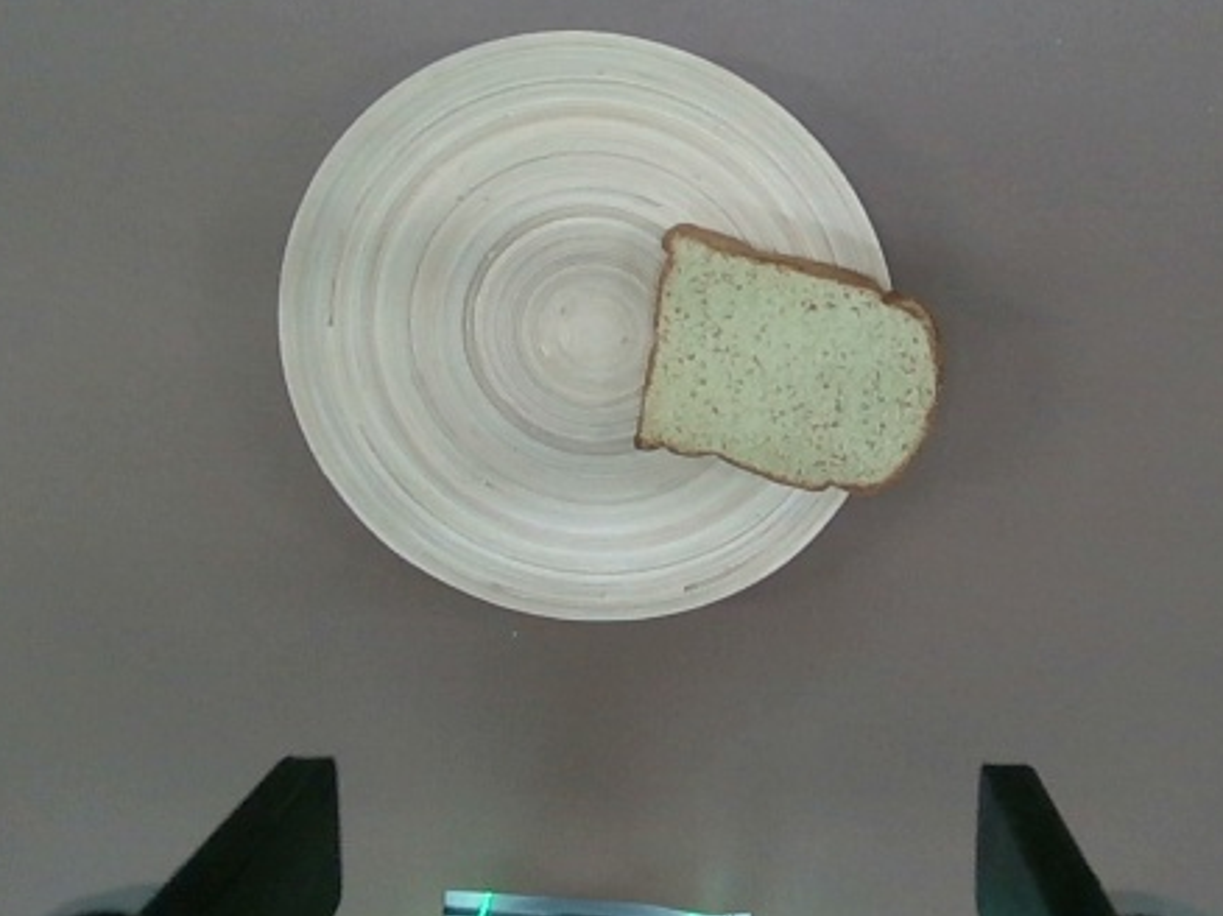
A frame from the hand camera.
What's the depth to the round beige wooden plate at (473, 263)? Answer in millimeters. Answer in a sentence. The distance from the camera to the round beige wooden plate at (473, 263) is 541 millimeters.
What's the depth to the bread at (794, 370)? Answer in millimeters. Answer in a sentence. The distance from the camera to the bread at (794, 370) is 522 millimeters.
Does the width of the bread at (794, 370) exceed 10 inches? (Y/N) N
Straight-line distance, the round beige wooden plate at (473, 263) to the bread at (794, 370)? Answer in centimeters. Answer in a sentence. The real-world distance between the round beige wooden plate at (473, 263) and the bread at (794, 370) is approximately 16.9 centimeters.
